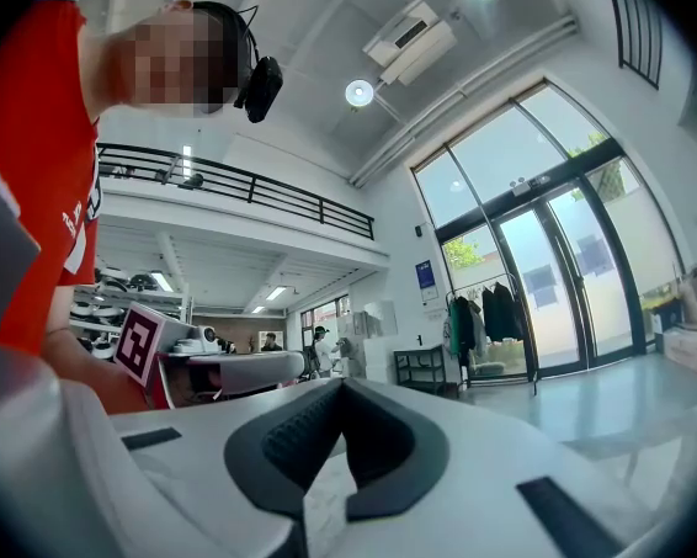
- depth of the point at 222,195: 2.31 meters
- distance between the balcony railing at 237,181 and the point at 485,141: 4.47 meters
- the balcony railing at 237,181 depth: 2.54 meters
- the point at 355,113 / the point at 222,195 distance: 3.60 meters
